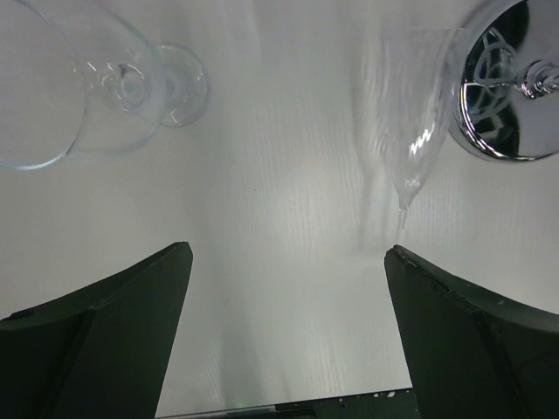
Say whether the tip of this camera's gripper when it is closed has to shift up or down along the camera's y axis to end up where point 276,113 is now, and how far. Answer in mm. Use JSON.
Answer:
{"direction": "up", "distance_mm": 107}

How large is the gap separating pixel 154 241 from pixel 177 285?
0.779ft

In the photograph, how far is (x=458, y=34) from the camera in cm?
28.7

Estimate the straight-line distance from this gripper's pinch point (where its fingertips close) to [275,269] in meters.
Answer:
0.220

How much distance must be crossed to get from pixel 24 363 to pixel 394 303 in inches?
4.72

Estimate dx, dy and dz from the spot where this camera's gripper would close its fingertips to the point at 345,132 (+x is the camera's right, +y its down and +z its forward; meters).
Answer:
(0.056, -0.091, 0.167)

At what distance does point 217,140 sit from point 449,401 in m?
0.278

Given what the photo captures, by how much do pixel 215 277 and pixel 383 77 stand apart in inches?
10.17

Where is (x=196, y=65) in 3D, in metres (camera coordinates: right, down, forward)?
(-0.076, -0.126, 0.296)

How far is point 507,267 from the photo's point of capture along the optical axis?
0.363 metres

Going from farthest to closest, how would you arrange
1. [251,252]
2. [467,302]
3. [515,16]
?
[251,252]
[515,16]
[467,302]

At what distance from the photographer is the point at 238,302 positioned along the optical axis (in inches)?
14.91

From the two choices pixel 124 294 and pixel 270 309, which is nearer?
pixel 124 294

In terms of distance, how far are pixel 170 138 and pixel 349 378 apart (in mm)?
344

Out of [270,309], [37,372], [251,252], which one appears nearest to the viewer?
[37,372]

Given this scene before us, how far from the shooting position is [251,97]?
0.306 metres

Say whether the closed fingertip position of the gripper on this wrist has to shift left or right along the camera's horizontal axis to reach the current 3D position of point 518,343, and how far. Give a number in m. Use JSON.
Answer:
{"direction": "right", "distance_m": 0.043}

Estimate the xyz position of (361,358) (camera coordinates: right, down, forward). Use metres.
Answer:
(0.092, 0.177, 0.404)

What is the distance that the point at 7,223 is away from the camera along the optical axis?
0.349m

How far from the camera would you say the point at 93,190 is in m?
0.336

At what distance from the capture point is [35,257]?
361 mm

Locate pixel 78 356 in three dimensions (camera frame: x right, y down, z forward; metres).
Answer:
(-0.044, 0.031, 0.072)

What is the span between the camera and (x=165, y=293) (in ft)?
0.400

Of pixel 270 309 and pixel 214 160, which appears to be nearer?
pixel 214 160

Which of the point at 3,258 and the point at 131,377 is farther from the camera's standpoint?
the point at 3,258

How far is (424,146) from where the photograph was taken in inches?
12.60

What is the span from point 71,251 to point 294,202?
0.243m
